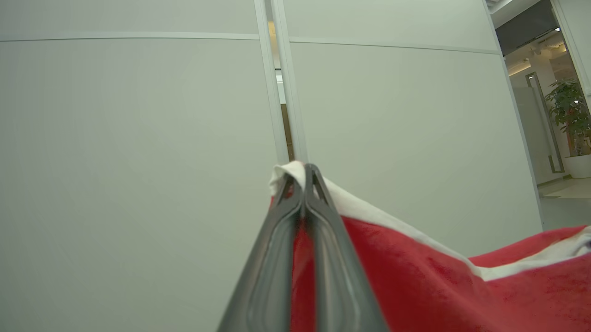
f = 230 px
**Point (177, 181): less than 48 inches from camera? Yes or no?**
Yes.

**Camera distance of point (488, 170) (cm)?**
78.5 centimeters.

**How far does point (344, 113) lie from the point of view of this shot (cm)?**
65.2 centimeters.

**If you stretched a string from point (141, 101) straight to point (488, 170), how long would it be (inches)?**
42.8 inches.

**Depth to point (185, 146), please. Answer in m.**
0.507 meters.

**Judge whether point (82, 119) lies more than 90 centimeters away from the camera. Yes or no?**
No.

